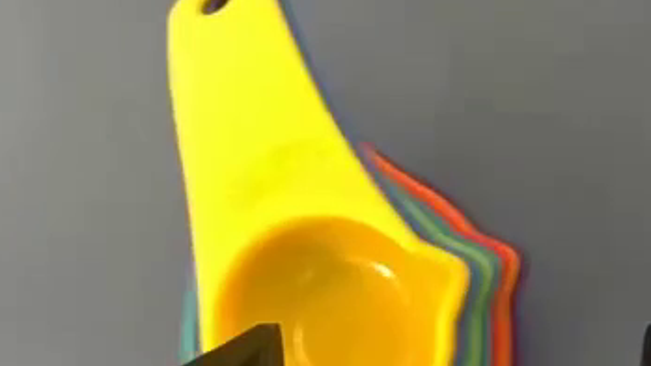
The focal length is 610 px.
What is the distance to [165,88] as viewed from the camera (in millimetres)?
254

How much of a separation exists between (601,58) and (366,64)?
0.268 ft

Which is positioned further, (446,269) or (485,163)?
(485,163)

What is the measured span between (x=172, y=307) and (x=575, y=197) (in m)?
0.150

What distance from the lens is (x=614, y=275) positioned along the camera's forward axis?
17.7 cm

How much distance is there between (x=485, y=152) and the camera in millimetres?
201

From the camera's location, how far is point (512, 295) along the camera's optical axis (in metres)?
0.187

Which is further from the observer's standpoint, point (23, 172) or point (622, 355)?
point (23, 172)

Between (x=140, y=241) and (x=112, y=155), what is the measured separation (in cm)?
3.8

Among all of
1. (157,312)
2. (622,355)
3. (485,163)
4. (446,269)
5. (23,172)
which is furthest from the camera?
(23,172)

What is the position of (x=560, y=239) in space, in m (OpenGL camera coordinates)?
(0.075, -0.018, -0.185)

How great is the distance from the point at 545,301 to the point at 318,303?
78 millimetres

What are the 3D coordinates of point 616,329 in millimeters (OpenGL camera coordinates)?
(90, -45, -173)

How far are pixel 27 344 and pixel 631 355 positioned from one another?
0.226m

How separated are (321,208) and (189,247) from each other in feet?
0.339

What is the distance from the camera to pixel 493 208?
0.643 feet

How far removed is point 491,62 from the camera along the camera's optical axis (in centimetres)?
20.8

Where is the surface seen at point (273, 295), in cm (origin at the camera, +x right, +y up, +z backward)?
(-1.3, -2.9, -15.4)

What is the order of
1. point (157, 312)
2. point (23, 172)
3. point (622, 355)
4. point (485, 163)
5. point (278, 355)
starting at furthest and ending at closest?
point (23, 172)
point (157, 312)
point (485, 163)
point (622, 355)
point (278, 355)

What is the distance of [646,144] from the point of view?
0.598 feet

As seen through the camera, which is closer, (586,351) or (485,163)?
(586,351)

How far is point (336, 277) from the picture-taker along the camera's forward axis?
6.01 inches

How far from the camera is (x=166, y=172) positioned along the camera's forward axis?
0.245 meters
